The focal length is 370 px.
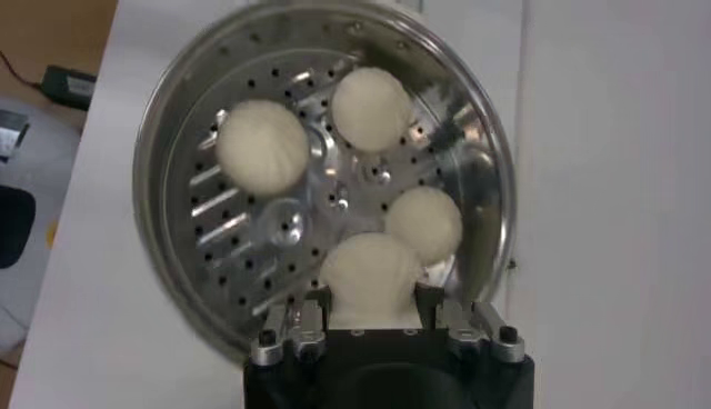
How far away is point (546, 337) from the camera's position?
1.772 ft

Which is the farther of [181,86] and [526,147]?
[526,147]

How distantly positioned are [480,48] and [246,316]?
21.74 inches

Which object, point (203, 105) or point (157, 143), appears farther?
point (203, 105)

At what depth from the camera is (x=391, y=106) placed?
31.3 cm

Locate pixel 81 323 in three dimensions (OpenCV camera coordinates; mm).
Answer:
(-298, 121, 390)

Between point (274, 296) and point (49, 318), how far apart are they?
0.266 m

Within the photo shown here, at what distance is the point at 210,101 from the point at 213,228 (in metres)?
0.110

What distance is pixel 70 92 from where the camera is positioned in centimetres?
100.1

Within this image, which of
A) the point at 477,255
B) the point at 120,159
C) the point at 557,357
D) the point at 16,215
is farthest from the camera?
the point at 16,215

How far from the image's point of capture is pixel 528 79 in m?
0.616

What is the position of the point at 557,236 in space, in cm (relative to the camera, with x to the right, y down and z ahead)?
(31.0, 3.9, 56.7)

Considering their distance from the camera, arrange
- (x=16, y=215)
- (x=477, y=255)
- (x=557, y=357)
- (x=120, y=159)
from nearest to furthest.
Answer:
(x=477, y=255)
(x=120, y=159)
(x=557, y=357)
(x=16, y=215)

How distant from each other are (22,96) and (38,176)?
36.9 centimetres

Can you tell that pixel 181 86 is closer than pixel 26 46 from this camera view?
Yes

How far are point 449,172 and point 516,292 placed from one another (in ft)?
0.891

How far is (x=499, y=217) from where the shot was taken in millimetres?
320

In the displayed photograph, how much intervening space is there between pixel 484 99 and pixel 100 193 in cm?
42.2

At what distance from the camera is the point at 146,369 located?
402 mm

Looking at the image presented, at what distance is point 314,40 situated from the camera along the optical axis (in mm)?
335

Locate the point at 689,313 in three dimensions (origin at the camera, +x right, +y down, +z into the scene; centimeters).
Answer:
(57.1, 17.7, 62.5)

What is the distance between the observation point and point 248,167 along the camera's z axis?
28.9 centimetres

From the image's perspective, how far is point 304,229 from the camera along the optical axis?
330mm
